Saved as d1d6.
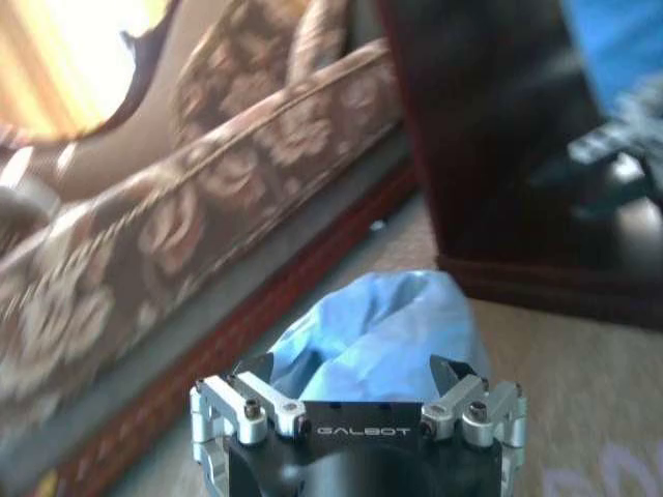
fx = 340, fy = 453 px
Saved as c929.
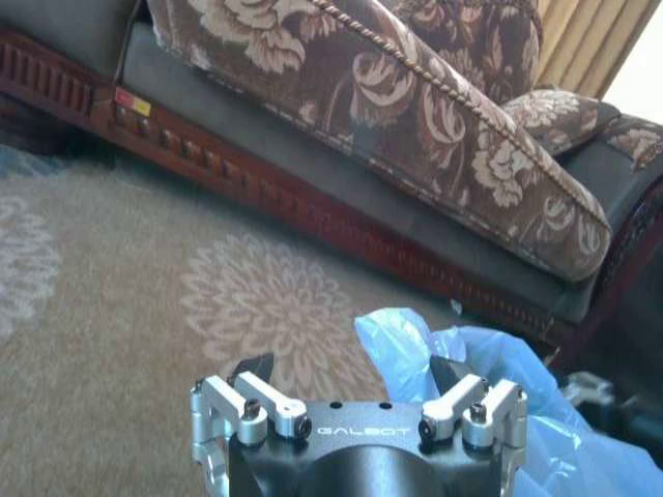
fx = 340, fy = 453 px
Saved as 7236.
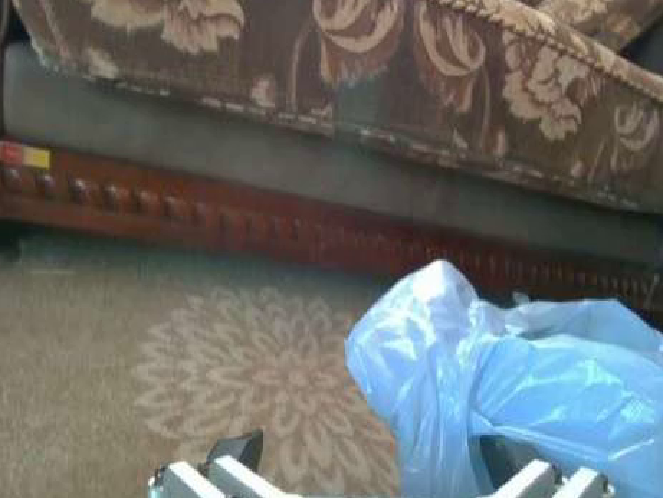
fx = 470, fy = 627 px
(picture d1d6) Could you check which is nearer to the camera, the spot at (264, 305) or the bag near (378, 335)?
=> bag near (378, 335)
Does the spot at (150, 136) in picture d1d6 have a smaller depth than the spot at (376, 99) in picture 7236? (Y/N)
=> N.
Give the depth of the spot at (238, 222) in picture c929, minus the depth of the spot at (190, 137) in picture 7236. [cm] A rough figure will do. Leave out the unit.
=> 14
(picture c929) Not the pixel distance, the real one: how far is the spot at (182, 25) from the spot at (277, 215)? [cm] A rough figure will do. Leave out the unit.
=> 33
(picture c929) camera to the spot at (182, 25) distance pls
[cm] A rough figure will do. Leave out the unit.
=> 53
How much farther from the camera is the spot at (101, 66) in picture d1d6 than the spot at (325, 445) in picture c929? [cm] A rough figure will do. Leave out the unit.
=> 176
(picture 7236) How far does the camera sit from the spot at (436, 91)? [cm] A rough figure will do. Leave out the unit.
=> 72
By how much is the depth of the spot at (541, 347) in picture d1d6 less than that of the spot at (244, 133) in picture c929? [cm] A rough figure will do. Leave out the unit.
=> 11
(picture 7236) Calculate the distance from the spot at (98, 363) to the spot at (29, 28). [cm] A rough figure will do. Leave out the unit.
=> 31
